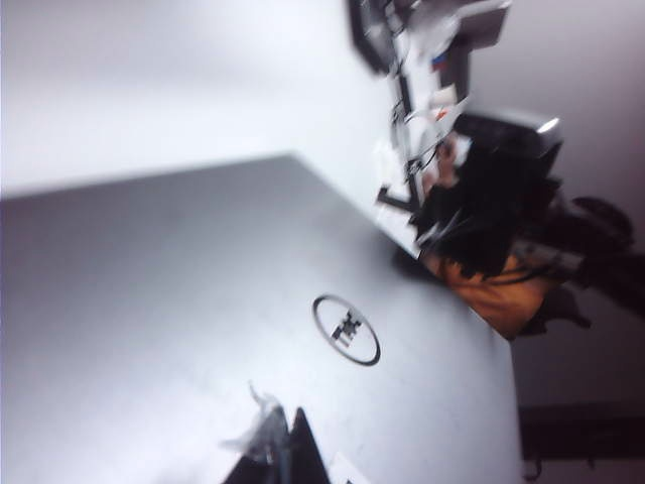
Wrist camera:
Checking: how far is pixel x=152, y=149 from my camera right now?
23 cm
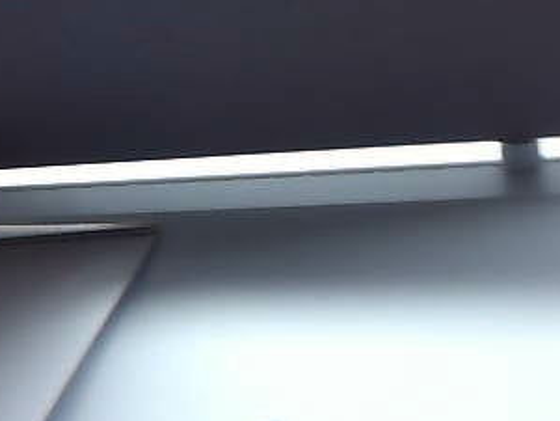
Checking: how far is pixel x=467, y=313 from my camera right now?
40 cm
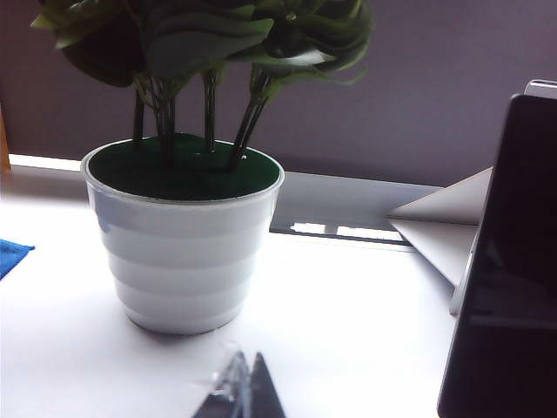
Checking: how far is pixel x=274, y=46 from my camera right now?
23 cm
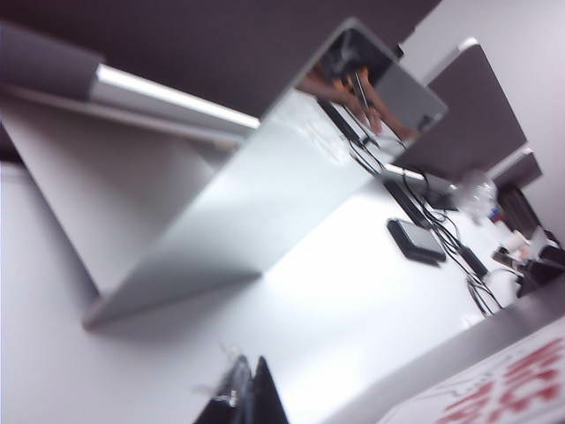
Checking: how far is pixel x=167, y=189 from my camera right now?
38 cm
